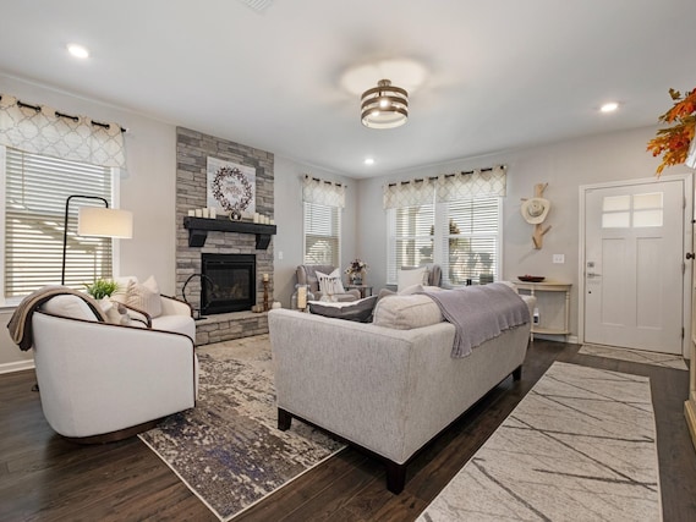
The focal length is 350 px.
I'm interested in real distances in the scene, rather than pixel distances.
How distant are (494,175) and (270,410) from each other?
4639 mm

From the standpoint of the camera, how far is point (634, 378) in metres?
3.36

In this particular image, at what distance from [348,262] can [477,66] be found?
175 inches

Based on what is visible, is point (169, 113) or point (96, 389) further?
point (169, 113)

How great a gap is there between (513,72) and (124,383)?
3767 mm

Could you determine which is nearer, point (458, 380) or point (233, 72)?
point (458, 380)

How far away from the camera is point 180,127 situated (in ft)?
14.3

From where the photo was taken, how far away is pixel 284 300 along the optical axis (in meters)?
5.74

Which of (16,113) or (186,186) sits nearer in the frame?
(16,113)

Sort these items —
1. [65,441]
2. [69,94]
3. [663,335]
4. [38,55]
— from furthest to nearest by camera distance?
[663,335], [69,94], [38,55], [65,441]

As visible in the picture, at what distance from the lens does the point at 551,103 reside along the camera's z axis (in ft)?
12.2

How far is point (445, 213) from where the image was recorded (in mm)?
6004

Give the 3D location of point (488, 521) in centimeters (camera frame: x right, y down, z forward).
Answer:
(58, 108, 147)

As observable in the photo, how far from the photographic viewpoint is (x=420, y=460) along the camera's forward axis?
1915mm

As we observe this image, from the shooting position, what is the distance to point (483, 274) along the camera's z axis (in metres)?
5.58

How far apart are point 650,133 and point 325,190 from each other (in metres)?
4.50

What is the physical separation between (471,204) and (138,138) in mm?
4810

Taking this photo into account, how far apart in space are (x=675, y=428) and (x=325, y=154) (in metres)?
4.91

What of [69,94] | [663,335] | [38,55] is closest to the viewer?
[38,55]

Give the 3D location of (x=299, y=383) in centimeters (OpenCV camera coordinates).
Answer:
(-29, 71, 201)

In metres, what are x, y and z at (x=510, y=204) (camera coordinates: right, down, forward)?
(2.41, -0.84, 5.31)

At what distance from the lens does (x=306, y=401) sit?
6.53 feet

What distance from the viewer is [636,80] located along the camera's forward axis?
3241 mm
